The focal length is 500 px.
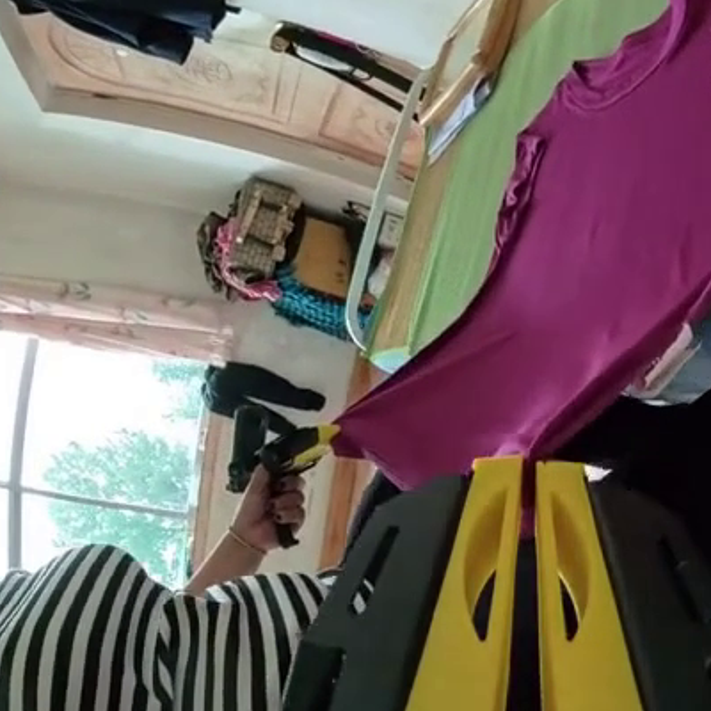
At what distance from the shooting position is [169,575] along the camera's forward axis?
133.06 inches

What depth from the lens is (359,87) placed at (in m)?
1.63

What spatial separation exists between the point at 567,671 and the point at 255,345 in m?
3.33

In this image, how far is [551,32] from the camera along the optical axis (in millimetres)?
781

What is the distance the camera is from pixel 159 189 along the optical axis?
9.934 feet

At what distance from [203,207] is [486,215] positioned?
270.8cm

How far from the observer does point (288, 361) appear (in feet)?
11.01

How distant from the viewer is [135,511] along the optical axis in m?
3.37

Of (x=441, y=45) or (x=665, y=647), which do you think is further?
(x=441, y=45)

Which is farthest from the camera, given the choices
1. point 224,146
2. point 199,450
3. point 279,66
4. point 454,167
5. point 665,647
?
point 199,450

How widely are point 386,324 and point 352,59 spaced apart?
0.93 metres

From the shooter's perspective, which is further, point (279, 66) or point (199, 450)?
point (199, 450)

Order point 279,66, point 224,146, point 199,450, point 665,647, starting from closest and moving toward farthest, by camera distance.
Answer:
point 665,647 < point 279,66 < point 224,146 < point 199,450

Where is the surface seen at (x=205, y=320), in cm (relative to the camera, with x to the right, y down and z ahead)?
(-95.5, -23.8, 322.0)

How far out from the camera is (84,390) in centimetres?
332.0

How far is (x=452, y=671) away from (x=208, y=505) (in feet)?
11.60

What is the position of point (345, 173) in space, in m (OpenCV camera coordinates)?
(-0.082, -0.884, 2.443)

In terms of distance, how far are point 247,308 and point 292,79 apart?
170.2 cm

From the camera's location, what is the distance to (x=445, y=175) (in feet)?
3.68

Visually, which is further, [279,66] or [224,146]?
[224,146]

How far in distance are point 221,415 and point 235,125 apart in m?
1.73

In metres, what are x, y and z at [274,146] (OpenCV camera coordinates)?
(-0.423, -0.986, 2.367)

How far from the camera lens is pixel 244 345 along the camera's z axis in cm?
329.3
